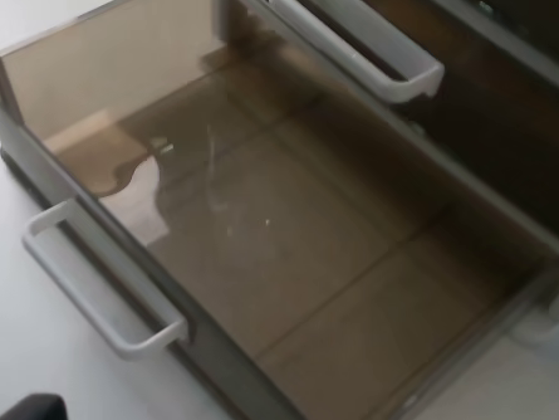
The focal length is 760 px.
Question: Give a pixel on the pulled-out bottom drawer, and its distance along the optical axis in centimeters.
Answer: column 283, row 259, 47.5cm

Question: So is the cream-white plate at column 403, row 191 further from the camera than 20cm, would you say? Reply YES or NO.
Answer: Cream-white plate not found

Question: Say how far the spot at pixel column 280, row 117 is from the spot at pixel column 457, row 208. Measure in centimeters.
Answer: 13.9

